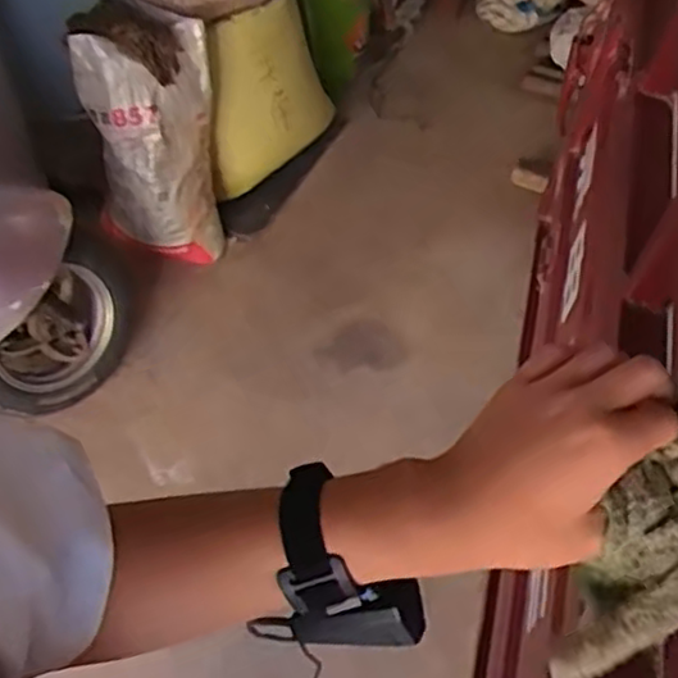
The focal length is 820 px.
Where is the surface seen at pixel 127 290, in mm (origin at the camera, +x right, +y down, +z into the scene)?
(-456, -105, 1754)

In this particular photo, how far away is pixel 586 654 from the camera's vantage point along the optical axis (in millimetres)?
408

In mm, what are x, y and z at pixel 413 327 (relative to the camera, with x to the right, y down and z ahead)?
(160, -25, 1763)

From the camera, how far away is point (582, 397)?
1.349 ft

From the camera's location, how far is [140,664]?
138.4cm

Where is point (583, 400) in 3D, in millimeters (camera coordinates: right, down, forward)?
(122, 31, 411)

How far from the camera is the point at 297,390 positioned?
172.8 centimetres

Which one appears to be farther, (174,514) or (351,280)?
(351,280)

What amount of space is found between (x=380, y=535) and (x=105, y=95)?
4.421 feet

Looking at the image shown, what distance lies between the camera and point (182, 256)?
179.6 centimetres

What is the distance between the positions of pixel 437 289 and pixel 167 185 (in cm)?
62.3

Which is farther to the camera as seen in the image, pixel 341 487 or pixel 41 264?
pixel 41 264

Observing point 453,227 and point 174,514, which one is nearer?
point 174,514

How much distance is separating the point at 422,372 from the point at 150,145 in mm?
718

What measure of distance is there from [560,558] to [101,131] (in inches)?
57.81

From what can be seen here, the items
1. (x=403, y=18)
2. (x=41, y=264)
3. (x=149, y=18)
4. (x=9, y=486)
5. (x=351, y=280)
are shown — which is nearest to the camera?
(x=9, y=486)

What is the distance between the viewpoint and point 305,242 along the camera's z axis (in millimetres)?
1846

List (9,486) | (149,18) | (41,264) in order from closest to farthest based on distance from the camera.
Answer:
(9,486)
(41,264)
(149,18)

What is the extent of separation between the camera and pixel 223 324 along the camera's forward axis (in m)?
1.769

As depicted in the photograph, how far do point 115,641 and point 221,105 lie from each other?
5.163 ft

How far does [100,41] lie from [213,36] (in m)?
0.271

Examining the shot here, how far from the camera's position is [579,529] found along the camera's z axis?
1.311ft

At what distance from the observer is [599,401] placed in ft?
1.344
